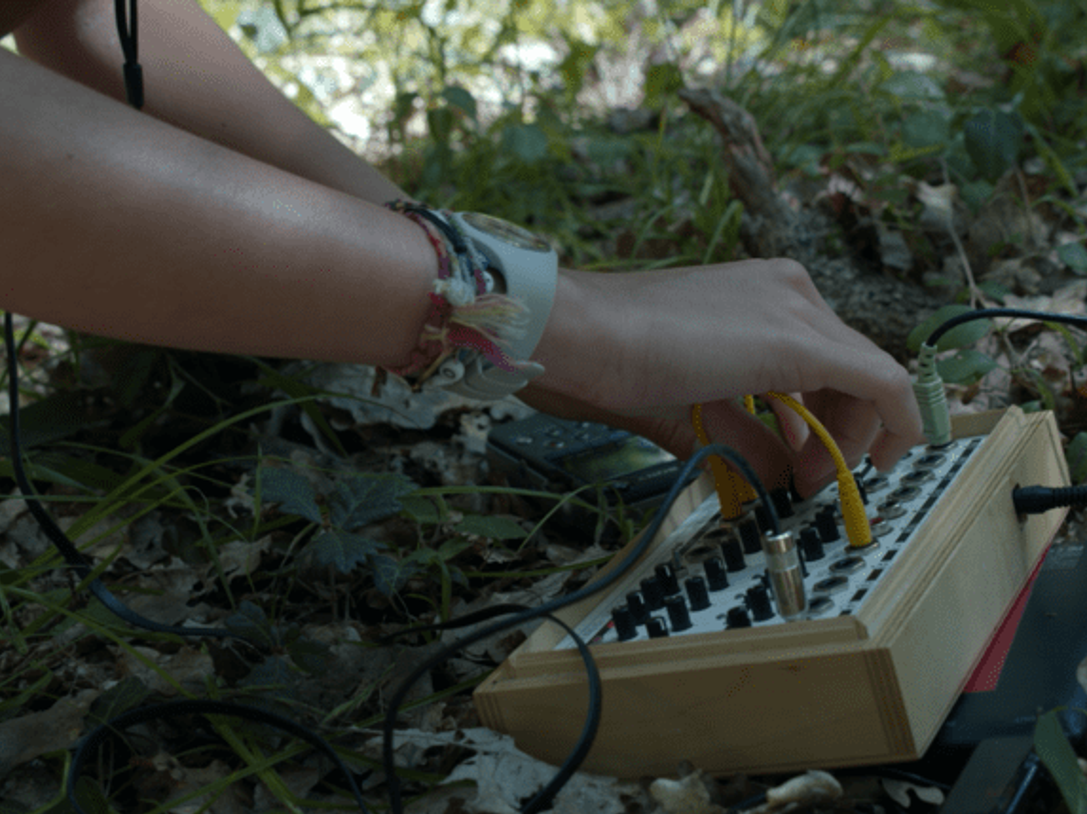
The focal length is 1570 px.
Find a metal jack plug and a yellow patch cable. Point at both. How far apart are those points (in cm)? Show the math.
Metal jack plug: pixel (786, 575), depth ≈ 54.0 cm
Yellow patch cable: pixel (843, 477), depth ≈ 59.1 cm
Difference in the image plane ≈ 4.1 cm
Depth difference = 59.1 − 54.0 = 5.1 cm
Distance = √(difference in the image plane² + depth difference²) = √(4.1² + 5.1²) = 6.5 cm
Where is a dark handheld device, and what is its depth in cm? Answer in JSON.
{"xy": [581, 460], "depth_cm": 80.1}
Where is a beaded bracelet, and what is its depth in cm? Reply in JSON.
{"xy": [458, 302], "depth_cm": 55.1}
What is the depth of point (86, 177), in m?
0.486
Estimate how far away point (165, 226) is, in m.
0.497
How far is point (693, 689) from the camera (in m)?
0.535
